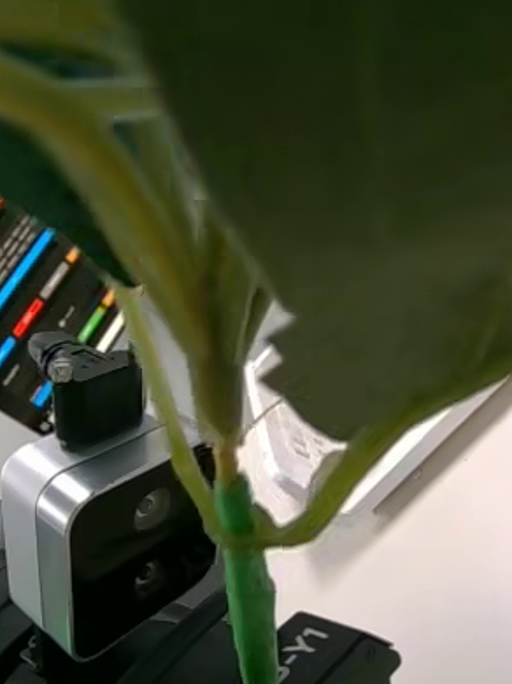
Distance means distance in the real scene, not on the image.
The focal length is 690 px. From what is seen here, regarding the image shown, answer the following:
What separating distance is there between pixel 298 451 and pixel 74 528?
2.166 ft

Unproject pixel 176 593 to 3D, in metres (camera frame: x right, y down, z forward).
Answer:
(-0.018, 0.058, 0.155)

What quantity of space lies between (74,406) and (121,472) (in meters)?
0.016

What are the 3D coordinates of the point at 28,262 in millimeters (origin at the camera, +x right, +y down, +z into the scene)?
(-624, -218, 1922)

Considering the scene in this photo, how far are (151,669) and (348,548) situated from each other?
0.607 meters

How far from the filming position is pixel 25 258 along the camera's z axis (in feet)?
6.300

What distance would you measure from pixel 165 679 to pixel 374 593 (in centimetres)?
54.1

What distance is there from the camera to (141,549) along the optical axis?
0.460ft

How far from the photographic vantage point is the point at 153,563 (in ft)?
0.475

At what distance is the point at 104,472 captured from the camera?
13.1 centimetres

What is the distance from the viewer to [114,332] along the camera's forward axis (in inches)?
78.01

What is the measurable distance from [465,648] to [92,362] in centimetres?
50.8

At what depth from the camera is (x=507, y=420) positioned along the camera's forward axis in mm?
648

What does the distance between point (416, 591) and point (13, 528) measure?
1.810 feet

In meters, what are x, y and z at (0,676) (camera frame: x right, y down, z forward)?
(-0.067, 0.088, 0.178)

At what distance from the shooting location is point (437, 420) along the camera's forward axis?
670 mm

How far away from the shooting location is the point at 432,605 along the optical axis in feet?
1.940

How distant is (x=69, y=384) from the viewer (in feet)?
0.436
